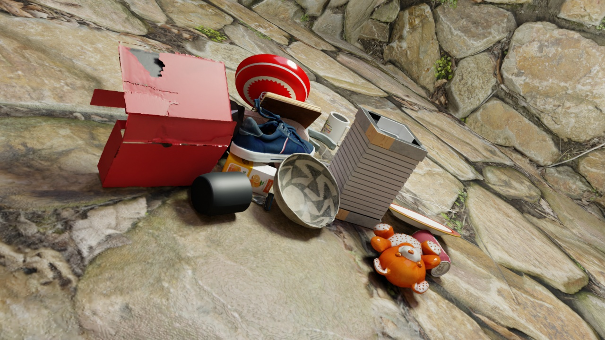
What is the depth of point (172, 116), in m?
0.73
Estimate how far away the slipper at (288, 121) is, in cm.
119.5
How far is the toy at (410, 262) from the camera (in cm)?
97.0
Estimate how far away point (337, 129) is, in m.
1.45
